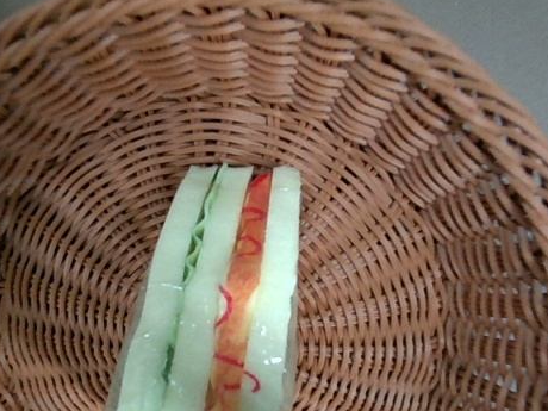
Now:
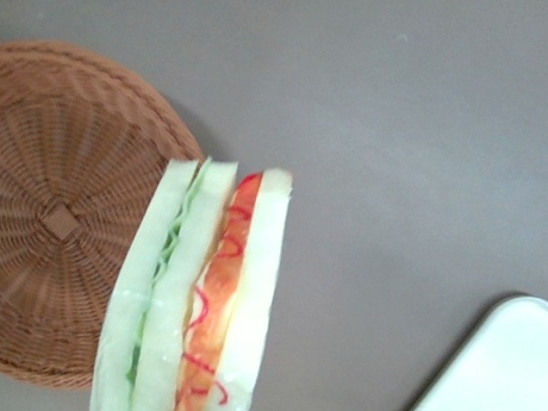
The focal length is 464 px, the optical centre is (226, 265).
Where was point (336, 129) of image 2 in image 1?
out of view
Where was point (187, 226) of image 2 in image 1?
moved
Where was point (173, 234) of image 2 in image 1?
moved
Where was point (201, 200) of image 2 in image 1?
moved
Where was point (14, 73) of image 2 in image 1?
[240, 39]
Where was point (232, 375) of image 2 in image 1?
moved
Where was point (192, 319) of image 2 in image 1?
moved
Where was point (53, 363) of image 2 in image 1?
out of view
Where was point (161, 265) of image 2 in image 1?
moved
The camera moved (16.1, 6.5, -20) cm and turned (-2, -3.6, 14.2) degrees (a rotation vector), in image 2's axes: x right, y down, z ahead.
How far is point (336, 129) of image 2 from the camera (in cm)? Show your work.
In image 1: out of view, so can't triangulate
Estimated depth ≈ 39.3 cm
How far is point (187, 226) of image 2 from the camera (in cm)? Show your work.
In image 1: it moved, so can't triangulate
Estimated depth ≈ 13.9 cm
